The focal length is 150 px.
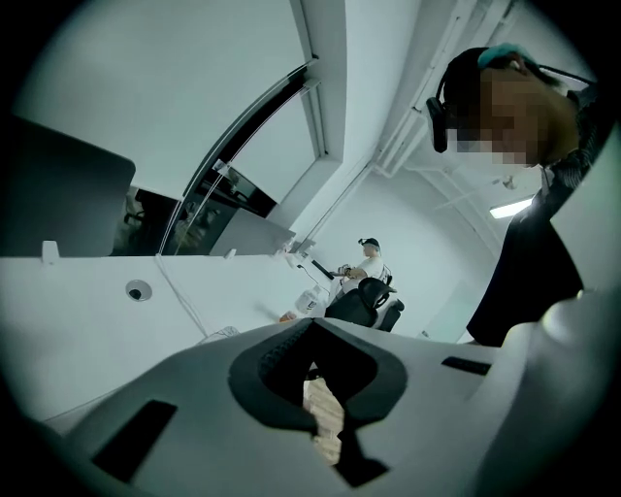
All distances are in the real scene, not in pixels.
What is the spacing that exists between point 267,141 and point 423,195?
291.6 centimetres

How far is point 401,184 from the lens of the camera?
236.4 cm

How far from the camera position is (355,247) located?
250.1cm

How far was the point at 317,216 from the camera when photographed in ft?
6.39

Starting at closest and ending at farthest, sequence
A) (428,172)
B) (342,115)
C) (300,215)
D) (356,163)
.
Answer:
(342,115) → (300,215) → (356,163) → (428,172)

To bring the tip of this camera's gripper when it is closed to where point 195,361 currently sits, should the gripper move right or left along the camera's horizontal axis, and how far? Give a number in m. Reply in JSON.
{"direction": "left", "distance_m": 0.060}

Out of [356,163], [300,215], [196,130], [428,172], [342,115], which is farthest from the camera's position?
[428,172]

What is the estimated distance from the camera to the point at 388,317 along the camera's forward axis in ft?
7.53

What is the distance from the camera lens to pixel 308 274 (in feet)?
4.56

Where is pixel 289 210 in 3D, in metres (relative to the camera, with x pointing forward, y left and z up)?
(1.256, 0.183, 0.331)

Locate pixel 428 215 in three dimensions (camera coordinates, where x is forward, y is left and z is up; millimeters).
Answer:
(2297, -2209, 600)

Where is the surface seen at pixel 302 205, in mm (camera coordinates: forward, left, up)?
(1239, 72, 369)

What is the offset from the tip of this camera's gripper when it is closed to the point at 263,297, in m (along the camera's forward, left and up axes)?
(0.494, 0.212, -0.162)

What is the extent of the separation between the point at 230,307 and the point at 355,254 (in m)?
2.33

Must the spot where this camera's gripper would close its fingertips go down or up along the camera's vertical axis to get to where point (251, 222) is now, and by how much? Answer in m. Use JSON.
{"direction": "up", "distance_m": 0.166}

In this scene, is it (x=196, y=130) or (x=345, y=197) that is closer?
(x=196, y=130)

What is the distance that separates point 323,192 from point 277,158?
2.043ft

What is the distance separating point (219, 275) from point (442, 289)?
11.523ft

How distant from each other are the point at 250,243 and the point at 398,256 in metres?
2.51

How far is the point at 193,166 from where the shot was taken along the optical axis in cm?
40.7

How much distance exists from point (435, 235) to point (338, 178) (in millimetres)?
2290

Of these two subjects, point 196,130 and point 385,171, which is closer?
point 196,130

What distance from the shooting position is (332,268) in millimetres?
2566

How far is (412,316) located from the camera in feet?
7.74

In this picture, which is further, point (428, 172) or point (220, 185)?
point (428, 172)

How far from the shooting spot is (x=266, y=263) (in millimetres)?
936

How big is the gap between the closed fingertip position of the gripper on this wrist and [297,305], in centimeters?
43.8
